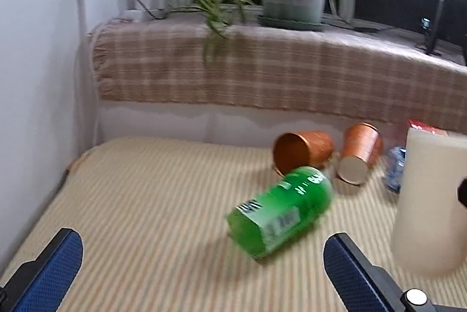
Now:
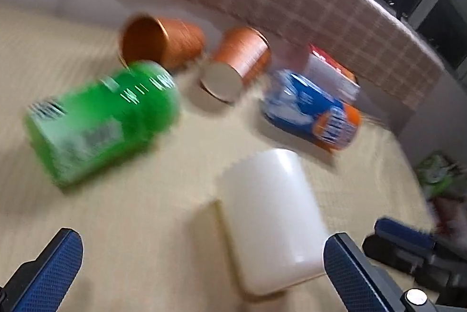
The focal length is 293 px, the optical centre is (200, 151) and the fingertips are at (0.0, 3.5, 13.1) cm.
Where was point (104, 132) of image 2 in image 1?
[290, 216]
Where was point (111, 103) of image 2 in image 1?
[289, 196]
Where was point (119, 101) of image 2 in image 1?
[294, 194]
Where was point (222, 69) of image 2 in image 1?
[351, 161]
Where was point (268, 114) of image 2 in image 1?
[391, 186]
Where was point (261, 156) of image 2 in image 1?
[394, 217]
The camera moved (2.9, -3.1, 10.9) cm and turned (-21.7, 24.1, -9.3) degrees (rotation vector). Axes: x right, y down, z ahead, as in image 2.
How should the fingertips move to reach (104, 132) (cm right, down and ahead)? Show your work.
Match in image 1: (290, 216)
Lens distortion: too large to triangulate
Estimated depth ≈ 20.0 cm
Right of the camera ≈ -6.8 cm
Down from the camera ≈ -1.3 cm
Offset = (right, down, depth) - fingertips = (-6.8, -1.3, 20.0) - (0.0, 3.5, 13.1) = (-6.8, -4.8, 6.9) cm
Would the fingertips close on that exact spot? no
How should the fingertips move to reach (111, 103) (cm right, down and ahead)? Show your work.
Match in image 1: (289, 196)
Lens distortion: too large to triangulate
Estimated depth ≈ 20.6 cm
Right of the camera ≈ -6.5 cm
Down from the camera ≈ -3.5 cm
Offset = (right, down, depth) - fingertips = (-6.5, -3.5, 20.6) - (0.0, 3.5, 13.1) = (-6.5, -7.0, 7.5) cm
Would the fingertips close on that exact spot? no
